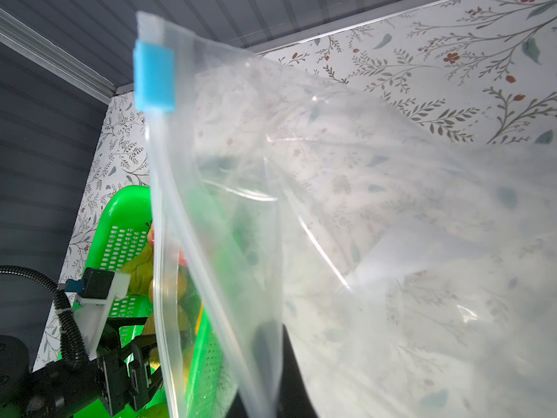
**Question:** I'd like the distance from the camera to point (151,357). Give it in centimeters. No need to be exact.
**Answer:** 27 centimeters

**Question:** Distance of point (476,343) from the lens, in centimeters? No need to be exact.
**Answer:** 23 centimeters

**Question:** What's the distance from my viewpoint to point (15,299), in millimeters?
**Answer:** 547 millimeters

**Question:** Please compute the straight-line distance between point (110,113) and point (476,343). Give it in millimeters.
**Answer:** 859 millimeters

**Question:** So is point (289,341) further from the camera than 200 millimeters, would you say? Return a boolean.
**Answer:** false

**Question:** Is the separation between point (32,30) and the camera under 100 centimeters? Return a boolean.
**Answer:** true

